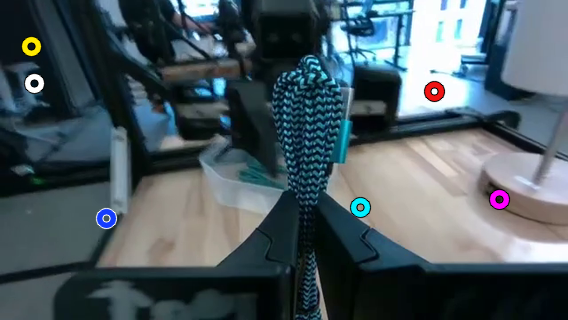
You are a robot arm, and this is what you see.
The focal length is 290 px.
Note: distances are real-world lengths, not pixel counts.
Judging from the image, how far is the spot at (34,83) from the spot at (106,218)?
3.69 meters
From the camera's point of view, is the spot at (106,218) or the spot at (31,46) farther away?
The spot at (31,46).
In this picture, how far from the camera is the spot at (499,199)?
Maybe 0.41 meters.
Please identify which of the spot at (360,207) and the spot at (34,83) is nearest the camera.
The spot at (360,207).
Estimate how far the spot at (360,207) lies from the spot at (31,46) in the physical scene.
About 3.97 meters, straight-line.
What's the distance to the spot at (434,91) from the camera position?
The depth is 3.30 meters.
